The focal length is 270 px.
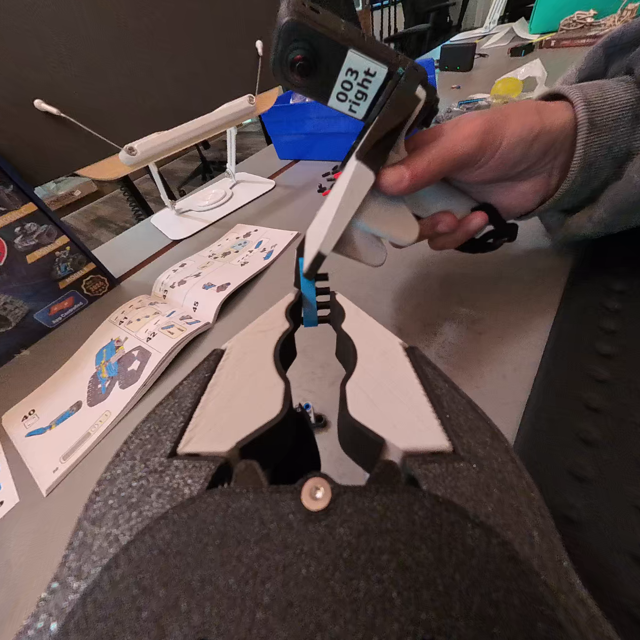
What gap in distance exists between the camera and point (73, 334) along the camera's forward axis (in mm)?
343

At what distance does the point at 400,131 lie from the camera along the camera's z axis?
14.4 cm

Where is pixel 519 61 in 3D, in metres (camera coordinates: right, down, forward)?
(0.555, -0.720, 0.748)

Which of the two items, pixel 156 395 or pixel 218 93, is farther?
pixel 218 93

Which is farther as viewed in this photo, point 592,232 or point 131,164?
point 131,164

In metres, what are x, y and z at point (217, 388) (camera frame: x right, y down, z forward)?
(-0.030, 0.020, 0.079)

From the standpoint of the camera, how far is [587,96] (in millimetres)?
163

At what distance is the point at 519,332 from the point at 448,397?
18.9 cm

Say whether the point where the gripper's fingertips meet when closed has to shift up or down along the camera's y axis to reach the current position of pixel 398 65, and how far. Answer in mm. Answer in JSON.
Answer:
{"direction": "up", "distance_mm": 162}

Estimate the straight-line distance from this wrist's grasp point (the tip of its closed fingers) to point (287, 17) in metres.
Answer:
0.17

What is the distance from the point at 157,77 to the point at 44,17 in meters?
0.11

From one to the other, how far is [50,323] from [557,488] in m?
0.53

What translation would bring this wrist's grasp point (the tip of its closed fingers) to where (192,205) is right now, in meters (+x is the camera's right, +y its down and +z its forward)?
(-0.248, -0.208, 0.370)

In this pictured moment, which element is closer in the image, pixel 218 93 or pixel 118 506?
pixel 118 506

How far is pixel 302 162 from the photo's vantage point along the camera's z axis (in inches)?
22.64

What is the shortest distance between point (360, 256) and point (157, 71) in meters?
0.40

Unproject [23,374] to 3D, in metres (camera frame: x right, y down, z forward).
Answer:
(-0.344, 0.063, 0.312)

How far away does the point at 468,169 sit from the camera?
168 mm

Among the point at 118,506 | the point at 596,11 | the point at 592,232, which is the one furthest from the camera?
the point at 596,11

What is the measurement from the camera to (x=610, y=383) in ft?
0.53

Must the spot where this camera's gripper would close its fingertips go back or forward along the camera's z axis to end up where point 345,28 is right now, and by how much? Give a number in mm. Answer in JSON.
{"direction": "forward", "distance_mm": 21}

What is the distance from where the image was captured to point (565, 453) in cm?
14.6

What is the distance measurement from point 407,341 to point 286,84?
21.9 centimetres

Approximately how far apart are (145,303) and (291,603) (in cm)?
36.5

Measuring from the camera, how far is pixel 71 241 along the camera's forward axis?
33.8cm

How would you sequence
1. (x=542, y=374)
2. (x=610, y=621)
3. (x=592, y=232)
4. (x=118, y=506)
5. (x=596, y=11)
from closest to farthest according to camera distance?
(x=118, y=506), (x=610, y=621), (x=542, y=374), (x=592, y=232), (x=596, y=11)

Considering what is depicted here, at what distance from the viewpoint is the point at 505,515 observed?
52 mm
